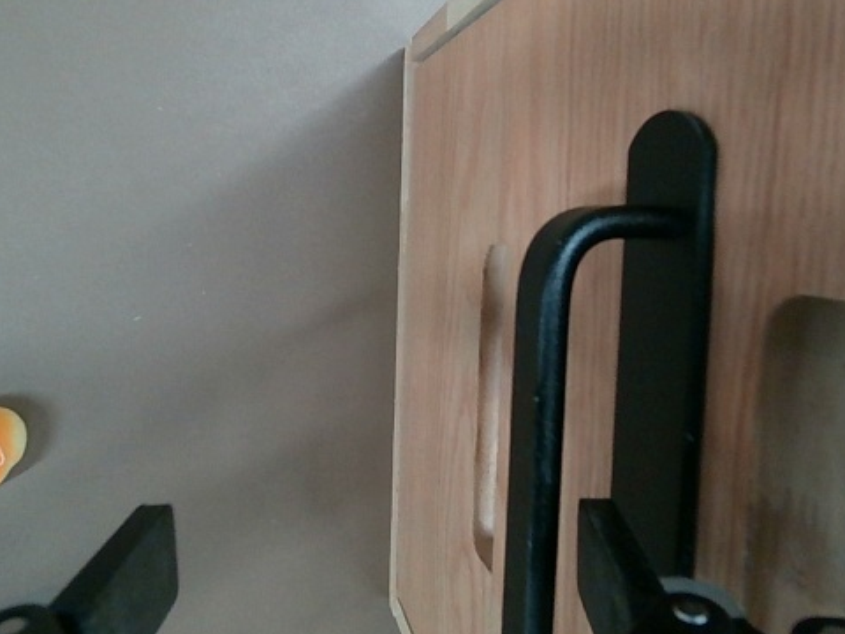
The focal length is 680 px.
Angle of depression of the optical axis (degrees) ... 72
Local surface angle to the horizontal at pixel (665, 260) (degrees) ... 85
